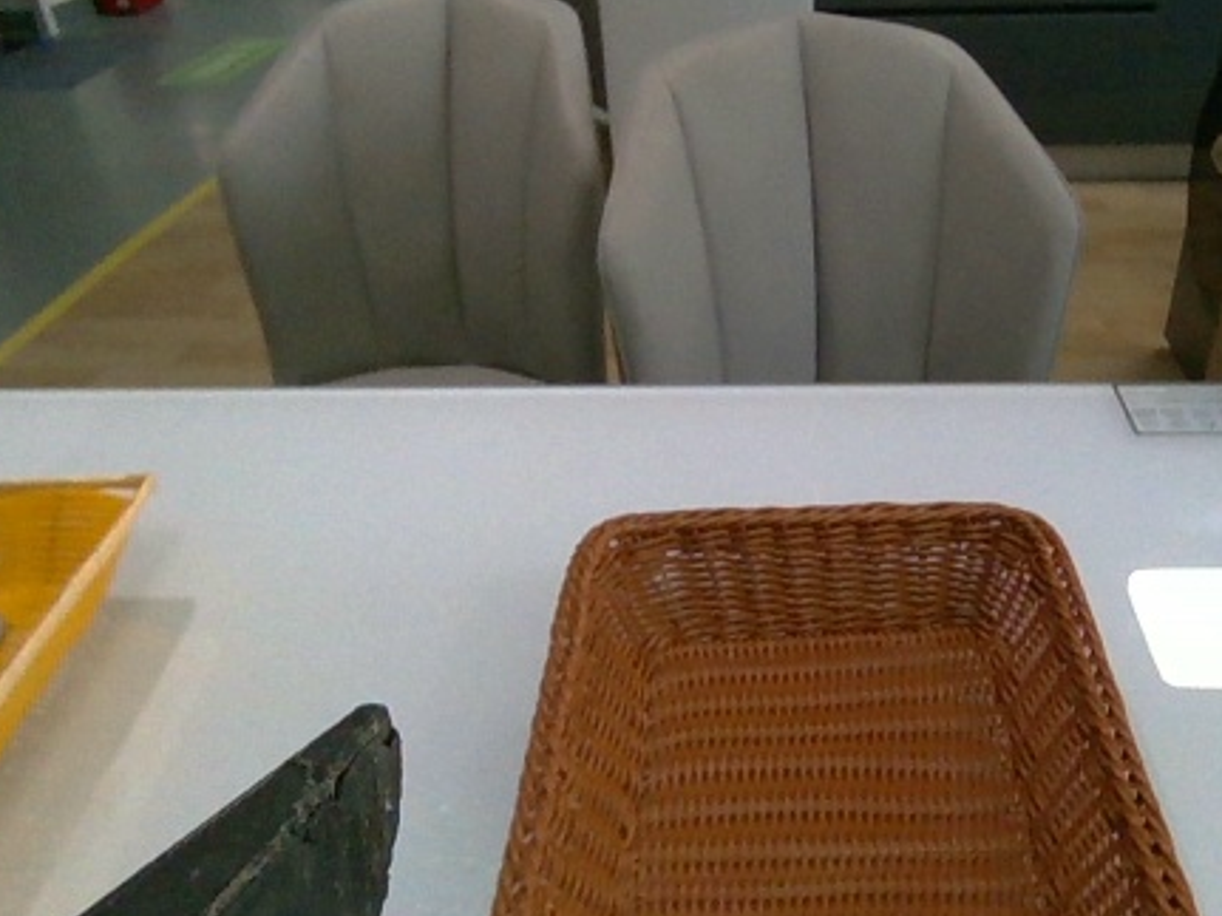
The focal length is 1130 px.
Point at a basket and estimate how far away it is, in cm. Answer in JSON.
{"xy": [840, 889], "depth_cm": 46.5}
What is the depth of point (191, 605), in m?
0.643
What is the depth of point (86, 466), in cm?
75.9
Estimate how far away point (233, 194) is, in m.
1.298
